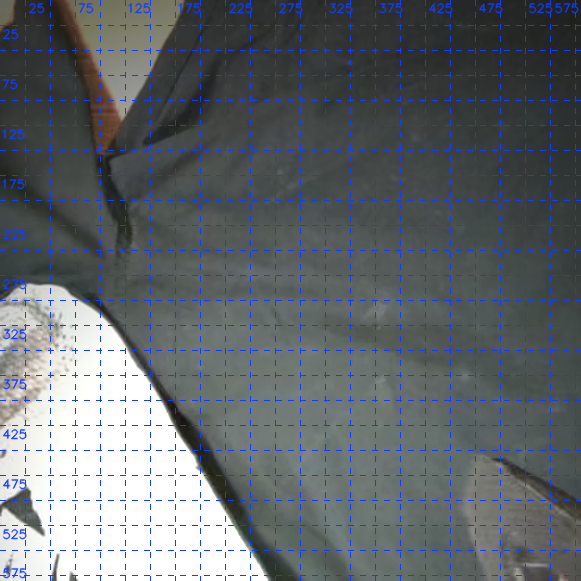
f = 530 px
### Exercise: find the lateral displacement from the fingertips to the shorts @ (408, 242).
Roughly 8.5 cm right.

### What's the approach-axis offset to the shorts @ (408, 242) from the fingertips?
Around 18.3 cm to go.

